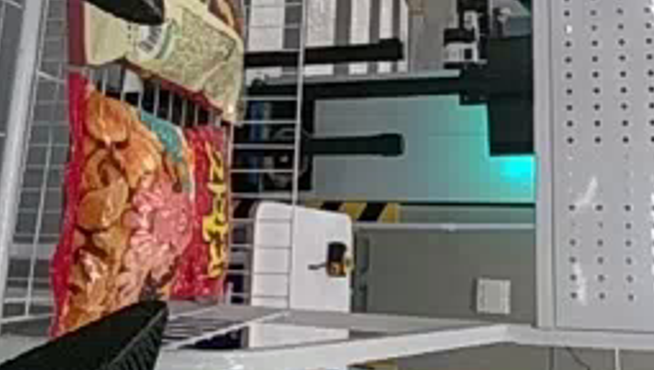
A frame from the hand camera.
Check which of pixel <537, 155> and the red bag at <134, 211> is farther from the camera. I'd go with pixel <537, 155>.
Check which of pixel <488, 317> and pixel <201, 204> is farther from the camera. I'd go with pixel <488, 317>.
Check which of pixel <98, 268> and pixel <650, 363> is farther from the camera. I'd go with pixel <650, 363>.
Check which of pixel <396, 178> and pixel <614, 345> is farther from the camera. I'd go with pixel <396, 178>.
